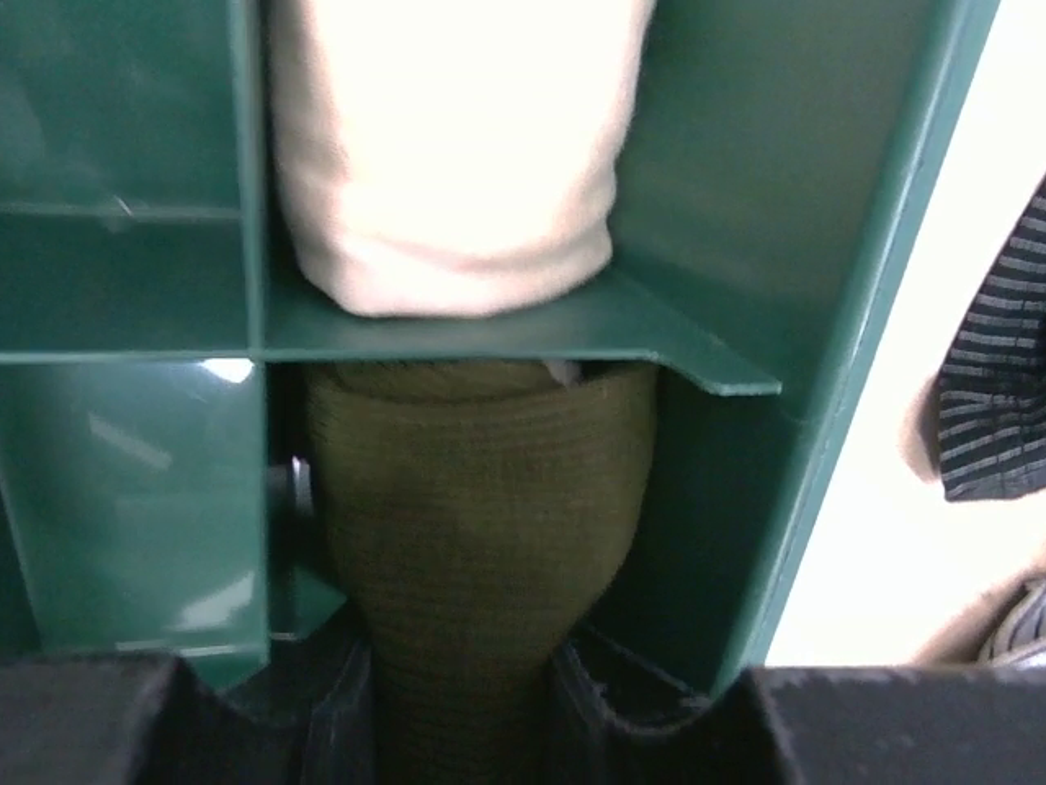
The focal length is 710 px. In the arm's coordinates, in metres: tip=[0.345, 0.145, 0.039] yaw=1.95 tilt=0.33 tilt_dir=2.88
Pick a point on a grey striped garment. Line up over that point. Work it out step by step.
Grey striped garment: at (1045, 380)
Where the gripper would land: (435, 490)
Gap right in the picture ~ 0.151 m
Gap up in the picture ~ 0.023 m
Picture right, in the arm's axes = (cos(yaw), sin(yaw)) = (cos(1.95), sin(1.95)) = (-0.370, 0.929)
Picture up, in the arm's axes = (-sin(yaw), cos(yaw)) = (-0.929, -0.370)
Move = gap right * picture right + gap up * picture up = 0.151 * (-0.370, 0.929) + 0.023 * (-0.929, -0.370) = (-0.077, 0.132) m
New position = tip + move = (0.345, 0.145) + (-0.077, 0.132) = (0.268, 0.277) m
Distance to move = sqrt((-0.077)**2 + 0.132**2) = 0.153 m
Lined up before moving (within 0.02 m)? 0.153 >= 0.02, so no
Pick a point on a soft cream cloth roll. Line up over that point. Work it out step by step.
Soft cream cloth roll: at (453, 105)
Where the gripper would land: (435, 490)
Gap right in the picture ~ -0.007 m (measured parallel to the ground, though from here the point appears right of the landing spot)
Gap up in the picture ~ 0.092 m
Picture right, in the arm's axes = (cos(yaw), sin(yaw)) = (cos(1.95), sin(1.95)) = (-0.370, 0.929)
Picture up, in the arm's axes = (-sin(yaw), cos(yaw)) = (-0.929, -0.370)
Move = gap right * picture right + gap up * picture up = -0.007 * (-0.370, 0.929) + 0.092 * (-0.929, -0.370) = (-0.083, -0.041) m
New position = tip + move = (0.345, 0.145) + (-0.083, -0.041) = (0.262, 0.104) m
Distance to move = sqrt((-0.083)**2 + (-0.041)**2) = 0.093 m
Lined up before moving (within 0.02 m)? 0.093 >= 0.02, so no
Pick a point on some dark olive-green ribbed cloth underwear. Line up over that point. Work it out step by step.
Dark olive-green ribbed cloth underwear: at (478, 462)
Where the gripper would land: (435, 490)
Gap right in the picture ~ -0.007 m (measured parallel to the ground, though from here the point appears right of the landing spot)
Gap up in the picture ~ 0.053 m
Picture right, in the arm's axes = (cos(yaw), sin(yaw)) = (cos(1.95), sin(1.95)) = (-0.370, 0.929)
Picture up, in the arm's axes = (-sin(yaw), cos(yaw)) = (-0.929, -0.370)
Move = gap right * picture right + gap up * picture up = -0.007 * (-0.370, 0.929) + 0.053 * (-0.929, -0.370) = (-0.047, -0.026) m
New position = tip + move = (0.345, 0.145) + (-0.047, -0.026) = (0.298, 0.119) m
Distance to move = sqrt((-0.047)**2 + (-0.026)**2) = 0.054 m
Lined up before moving (within 0.02 m)? 0.054 >= 0.02, so no
